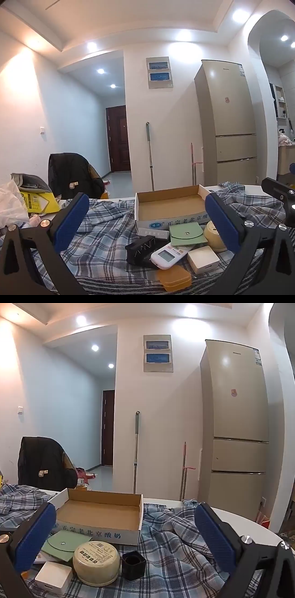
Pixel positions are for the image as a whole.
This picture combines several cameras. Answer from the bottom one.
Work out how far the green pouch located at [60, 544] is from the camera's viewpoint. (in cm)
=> Somewhere near 22.0 cm.
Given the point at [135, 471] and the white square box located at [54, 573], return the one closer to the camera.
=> The white square box located at [54, 573] is the nearer one.
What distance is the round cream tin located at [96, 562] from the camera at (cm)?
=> 18.0 cm from the camera.
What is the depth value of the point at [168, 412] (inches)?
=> Close to 65.7 in.
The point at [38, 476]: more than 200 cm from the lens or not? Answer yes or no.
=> No.
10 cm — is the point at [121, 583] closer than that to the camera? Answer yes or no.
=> No.
